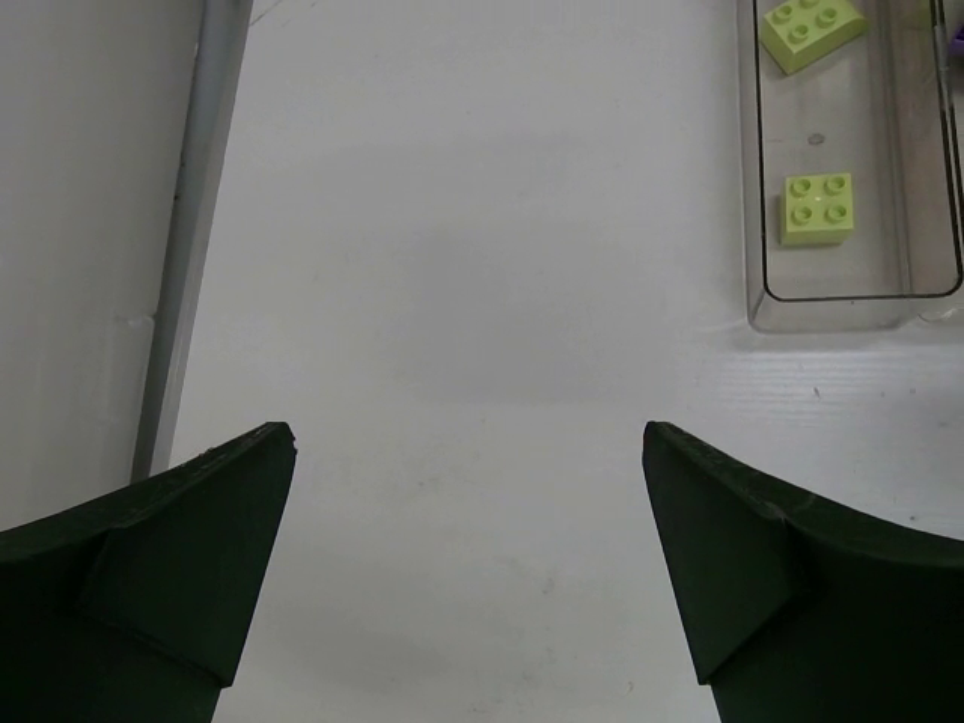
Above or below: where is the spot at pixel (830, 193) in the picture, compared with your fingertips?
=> above
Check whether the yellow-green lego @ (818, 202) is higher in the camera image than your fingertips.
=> yes
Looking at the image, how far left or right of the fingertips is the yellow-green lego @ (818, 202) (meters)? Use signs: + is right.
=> +0.18
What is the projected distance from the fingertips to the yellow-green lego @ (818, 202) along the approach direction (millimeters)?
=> 179
